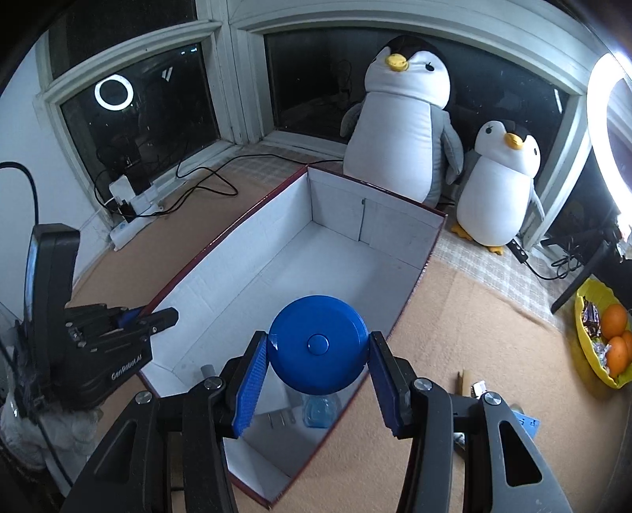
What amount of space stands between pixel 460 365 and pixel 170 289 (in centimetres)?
32.3

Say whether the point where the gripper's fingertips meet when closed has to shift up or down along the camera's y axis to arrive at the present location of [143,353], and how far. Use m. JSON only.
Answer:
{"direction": "down", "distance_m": 0.021}

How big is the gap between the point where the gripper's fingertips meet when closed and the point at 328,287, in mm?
179

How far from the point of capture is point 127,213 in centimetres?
36.8

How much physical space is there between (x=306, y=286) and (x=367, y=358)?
20.5cm

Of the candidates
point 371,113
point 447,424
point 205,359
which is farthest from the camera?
point 371,113

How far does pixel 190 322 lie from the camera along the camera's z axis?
24.2 cm

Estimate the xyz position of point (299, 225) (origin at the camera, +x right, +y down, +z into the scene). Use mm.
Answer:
(-26, -71, 356)

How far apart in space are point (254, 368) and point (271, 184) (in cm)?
42.8

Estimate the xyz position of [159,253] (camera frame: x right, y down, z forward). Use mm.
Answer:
(-274, -36, 359)

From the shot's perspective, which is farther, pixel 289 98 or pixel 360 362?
pixel 289 98

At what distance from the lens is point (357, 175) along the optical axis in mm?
370

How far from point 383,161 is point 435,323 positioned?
0.240 m

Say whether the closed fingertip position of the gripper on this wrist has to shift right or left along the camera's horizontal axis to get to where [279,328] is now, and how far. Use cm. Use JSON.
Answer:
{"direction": "left", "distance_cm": 1.8}

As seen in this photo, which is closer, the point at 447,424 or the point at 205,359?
the point at 447,424

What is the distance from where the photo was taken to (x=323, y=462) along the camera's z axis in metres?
0.188

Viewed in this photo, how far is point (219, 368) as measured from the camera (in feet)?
0.811

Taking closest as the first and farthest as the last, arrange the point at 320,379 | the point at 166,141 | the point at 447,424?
the point at 447,424 → the point at 320,379 → the point at 166,141

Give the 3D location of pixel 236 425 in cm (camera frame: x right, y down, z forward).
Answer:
(-2.5, 4.7, 6.1)

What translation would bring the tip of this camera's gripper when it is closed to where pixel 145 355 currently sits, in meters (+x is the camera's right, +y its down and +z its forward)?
(-0.125, 0.022, 0.008)

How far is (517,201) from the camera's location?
0.256 metres

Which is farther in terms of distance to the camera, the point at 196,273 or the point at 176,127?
the point at 176,127

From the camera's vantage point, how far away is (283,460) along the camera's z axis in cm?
18.9

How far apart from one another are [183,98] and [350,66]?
0.395m

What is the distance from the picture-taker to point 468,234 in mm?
350

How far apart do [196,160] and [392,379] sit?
2.109ft

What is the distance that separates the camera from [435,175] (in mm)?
325
